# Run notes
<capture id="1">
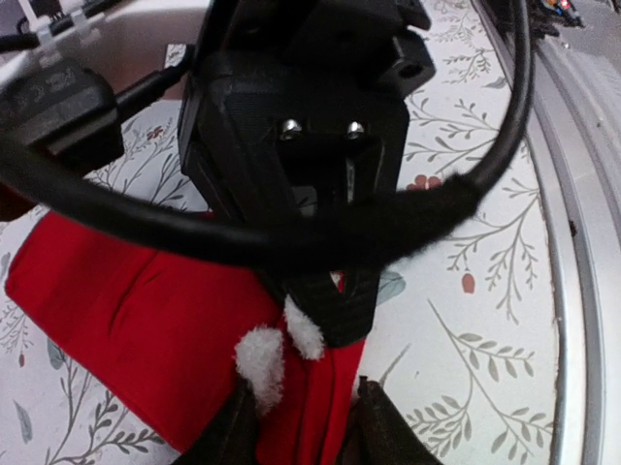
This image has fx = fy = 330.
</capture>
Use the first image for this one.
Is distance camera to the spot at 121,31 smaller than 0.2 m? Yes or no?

Yes.

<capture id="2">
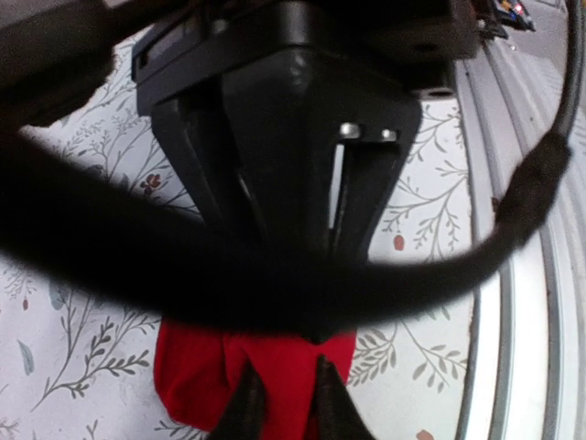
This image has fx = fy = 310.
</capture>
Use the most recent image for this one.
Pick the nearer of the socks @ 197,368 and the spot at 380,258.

The socks @ 197,368 is in front.

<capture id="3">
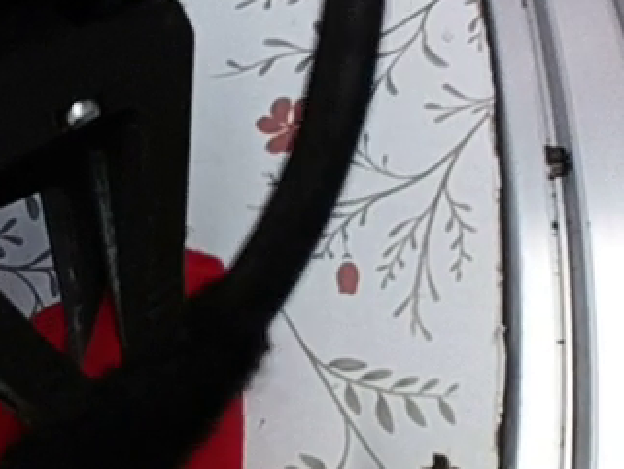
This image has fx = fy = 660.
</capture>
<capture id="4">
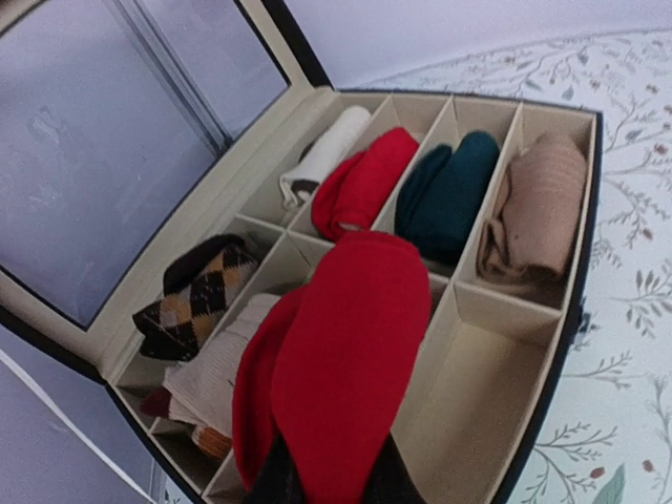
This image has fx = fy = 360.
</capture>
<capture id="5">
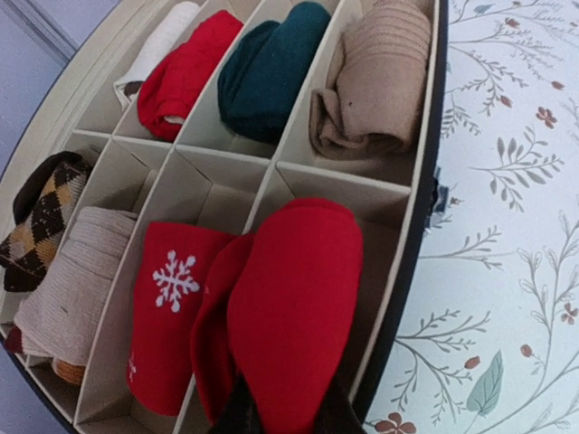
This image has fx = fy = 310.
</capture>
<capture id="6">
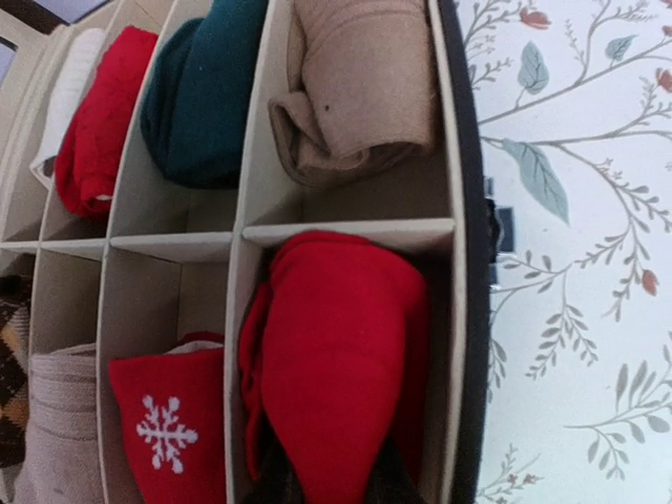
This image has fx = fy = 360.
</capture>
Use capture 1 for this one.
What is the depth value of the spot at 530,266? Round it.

It's roughly 0.11 m from the lens.

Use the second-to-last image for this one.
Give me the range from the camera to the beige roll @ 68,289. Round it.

Estimated at 0.12 m.

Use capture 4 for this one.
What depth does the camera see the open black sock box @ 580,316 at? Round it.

The depth is 0.14 m.

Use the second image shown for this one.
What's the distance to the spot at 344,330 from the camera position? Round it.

Close to 0.10 m.

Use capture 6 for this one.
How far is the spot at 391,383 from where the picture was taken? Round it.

I'd say 0.07 m.

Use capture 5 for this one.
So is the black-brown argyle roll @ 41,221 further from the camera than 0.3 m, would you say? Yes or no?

No.

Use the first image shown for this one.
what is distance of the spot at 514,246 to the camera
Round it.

Looks like 0.12 m.

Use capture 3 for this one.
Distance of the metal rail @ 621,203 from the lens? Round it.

Depth: 0.16 m.

